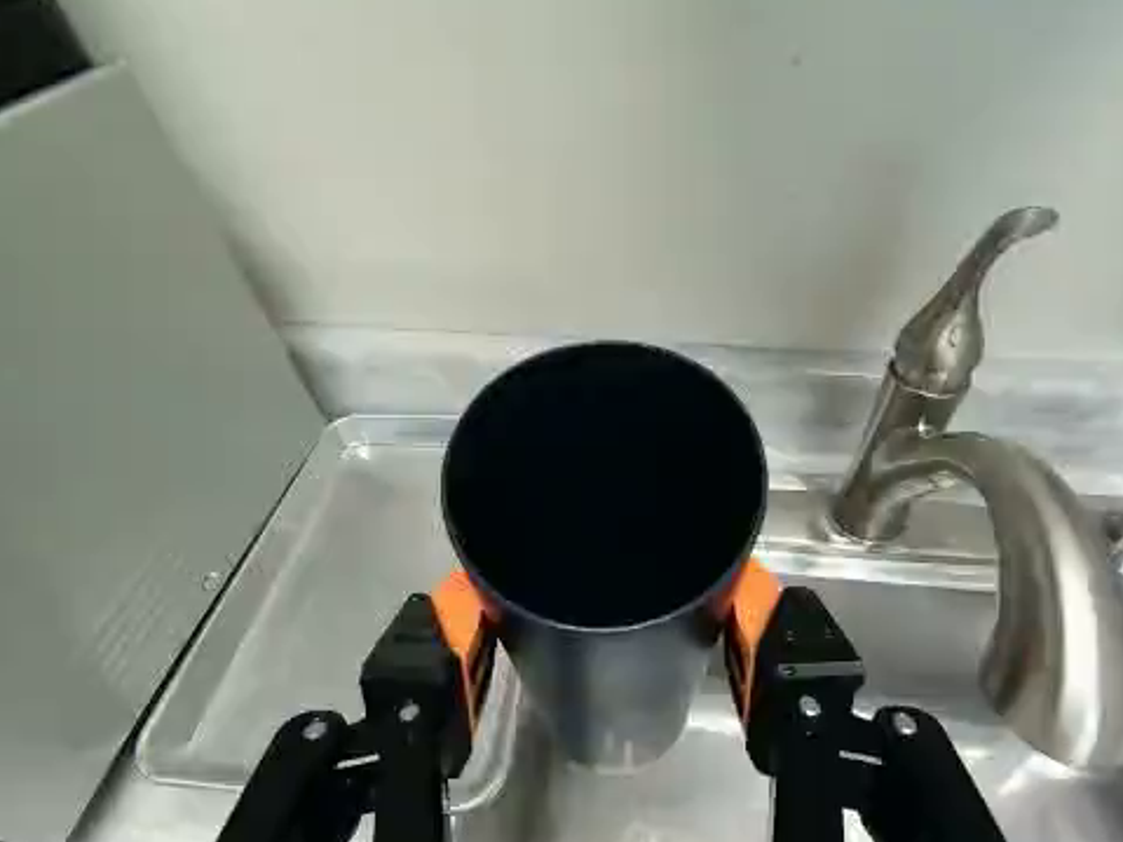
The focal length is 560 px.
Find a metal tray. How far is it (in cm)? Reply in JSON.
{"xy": [350, 545], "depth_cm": 47.1}
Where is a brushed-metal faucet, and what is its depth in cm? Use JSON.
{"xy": [1063, 669], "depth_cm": 19.2}
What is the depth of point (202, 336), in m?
0.377
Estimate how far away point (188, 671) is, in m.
0.375
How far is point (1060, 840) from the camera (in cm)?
32.3
